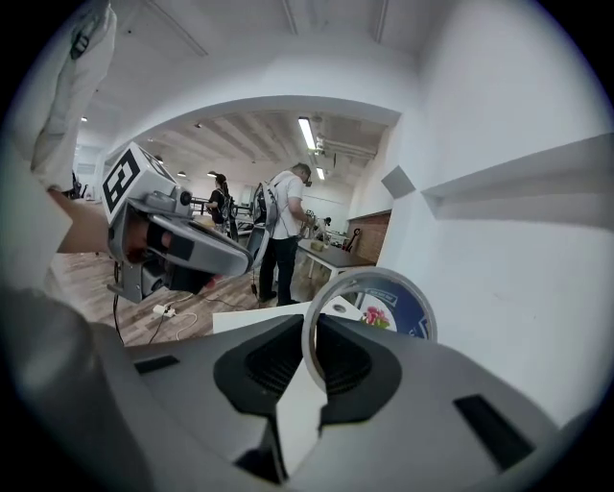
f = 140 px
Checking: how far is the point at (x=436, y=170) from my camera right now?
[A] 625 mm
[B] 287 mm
[A]
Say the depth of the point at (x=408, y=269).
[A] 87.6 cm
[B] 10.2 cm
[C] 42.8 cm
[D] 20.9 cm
[A]
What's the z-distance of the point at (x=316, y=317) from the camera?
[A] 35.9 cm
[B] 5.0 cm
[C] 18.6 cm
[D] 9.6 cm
[D]
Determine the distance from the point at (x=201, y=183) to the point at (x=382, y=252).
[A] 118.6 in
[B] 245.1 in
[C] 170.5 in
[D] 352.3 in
[B]
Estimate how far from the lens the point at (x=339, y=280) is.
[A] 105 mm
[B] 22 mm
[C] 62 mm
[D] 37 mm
[A]
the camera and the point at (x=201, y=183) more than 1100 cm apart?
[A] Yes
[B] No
[B]
